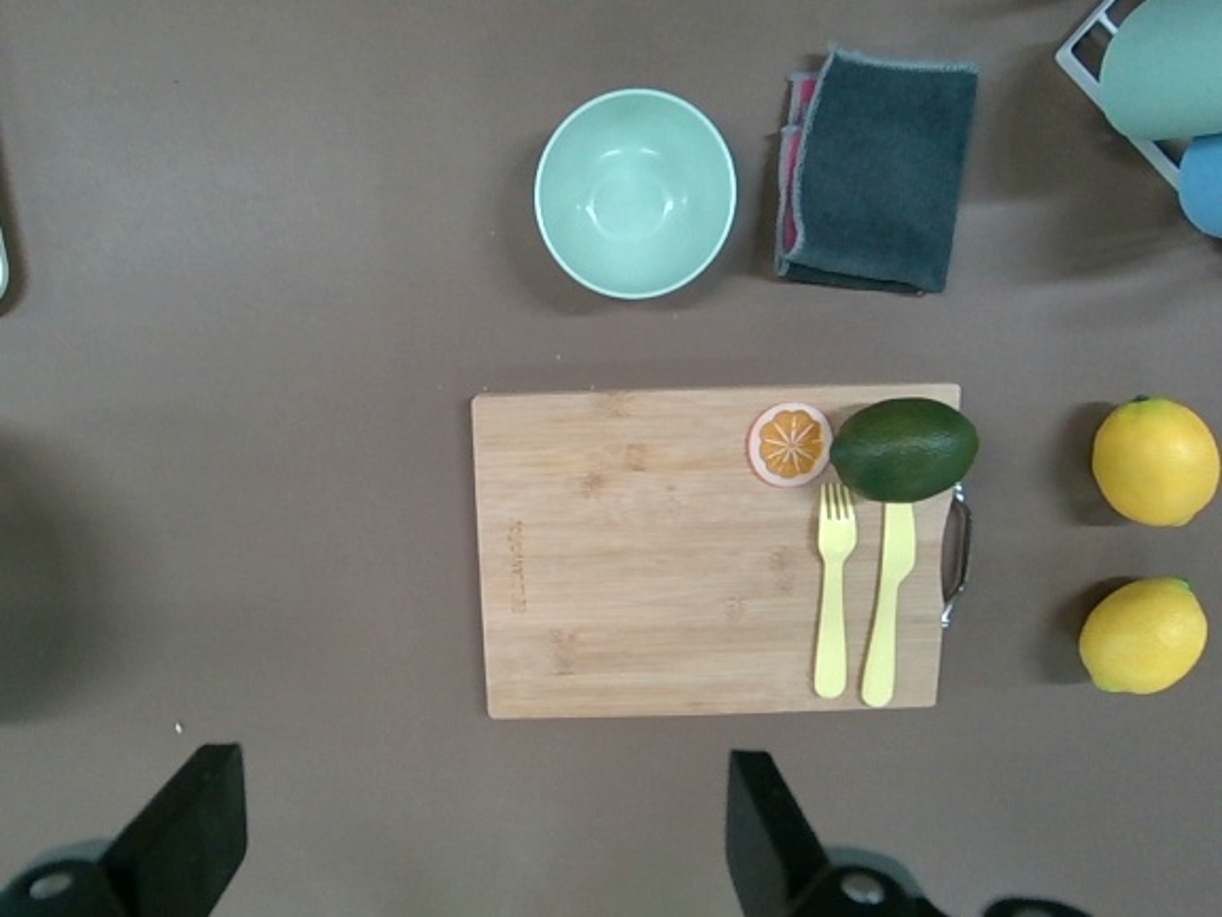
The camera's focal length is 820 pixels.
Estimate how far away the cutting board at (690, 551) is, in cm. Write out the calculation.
Real size ≈ 34.1 cm
Opposite edges: (479, 557), (962, 545)
Size in pixels = √((962 - 479)² + (557 - 545)²) = 483 px
Distance = focal length × real size / size in pixels = 820 × 34.1 / 483 = 57.9 cm
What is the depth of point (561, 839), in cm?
63.7
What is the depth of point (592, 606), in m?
0.58
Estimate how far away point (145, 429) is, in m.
0.58
